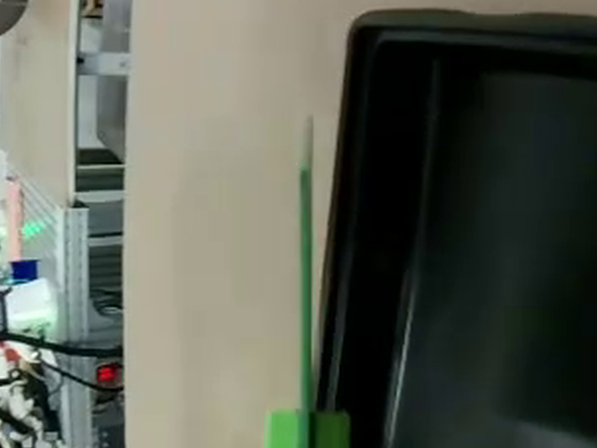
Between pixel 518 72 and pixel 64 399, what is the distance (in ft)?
5.109

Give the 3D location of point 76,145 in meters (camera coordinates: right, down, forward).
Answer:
(-0.437, -0.157, 1.349)

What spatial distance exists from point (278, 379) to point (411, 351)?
0.113 metres

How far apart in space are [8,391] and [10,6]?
1180mm

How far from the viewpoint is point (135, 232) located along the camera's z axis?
1.774ft

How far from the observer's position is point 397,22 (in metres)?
0.210

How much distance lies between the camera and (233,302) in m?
0.393

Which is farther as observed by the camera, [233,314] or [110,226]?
[110,226]

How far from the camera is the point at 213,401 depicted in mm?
427

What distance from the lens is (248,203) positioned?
368 millimetres

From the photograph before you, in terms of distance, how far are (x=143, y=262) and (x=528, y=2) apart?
386 millimetres

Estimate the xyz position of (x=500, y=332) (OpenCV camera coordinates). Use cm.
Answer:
(6.5, 3.4, 21.9)

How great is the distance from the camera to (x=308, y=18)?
1.022 feet

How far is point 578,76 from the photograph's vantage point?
18.6 centimetres

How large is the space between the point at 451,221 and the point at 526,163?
0.039 metres

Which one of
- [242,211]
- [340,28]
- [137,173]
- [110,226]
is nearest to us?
[340,28]

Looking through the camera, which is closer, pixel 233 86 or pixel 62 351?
pixel 233 86

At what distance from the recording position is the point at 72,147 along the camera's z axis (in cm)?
134.8

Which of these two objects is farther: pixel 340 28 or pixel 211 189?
pixel 211 189

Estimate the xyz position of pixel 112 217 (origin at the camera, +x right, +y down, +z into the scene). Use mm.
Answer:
(-418, -18, 1558)

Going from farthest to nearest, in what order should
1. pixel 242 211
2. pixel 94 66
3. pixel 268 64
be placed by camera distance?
pixel 94 66
pixel 242 211
pixel 268 64

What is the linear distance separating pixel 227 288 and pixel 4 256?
194.4 centimetres

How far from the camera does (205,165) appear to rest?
0.415 metres
